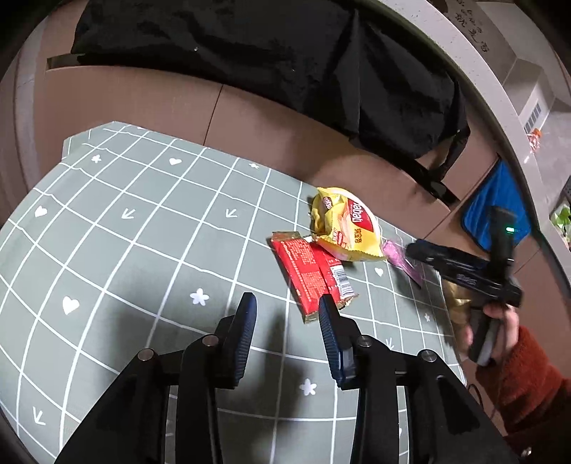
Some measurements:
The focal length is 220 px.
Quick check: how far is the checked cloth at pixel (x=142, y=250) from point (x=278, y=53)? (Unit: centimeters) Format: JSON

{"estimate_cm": 24.2}

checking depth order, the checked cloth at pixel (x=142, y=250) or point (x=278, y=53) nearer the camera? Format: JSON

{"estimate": "checked cloth at pixel (x=142, y=250)"}

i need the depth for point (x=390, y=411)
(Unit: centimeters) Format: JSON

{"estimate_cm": 4.2}

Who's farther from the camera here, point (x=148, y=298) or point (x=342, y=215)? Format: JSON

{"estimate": "point (x=342, y=215)"}

